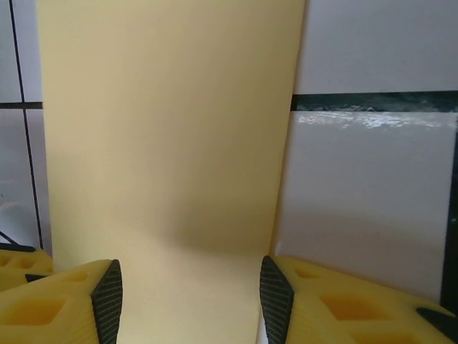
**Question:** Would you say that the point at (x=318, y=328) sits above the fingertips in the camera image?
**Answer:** no

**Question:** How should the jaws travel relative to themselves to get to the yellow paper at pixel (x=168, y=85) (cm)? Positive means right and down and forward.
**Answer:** -0.7, -4.5, 3.0

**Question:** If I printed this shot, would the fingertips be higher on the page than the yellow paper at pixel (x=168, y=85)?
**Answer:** no

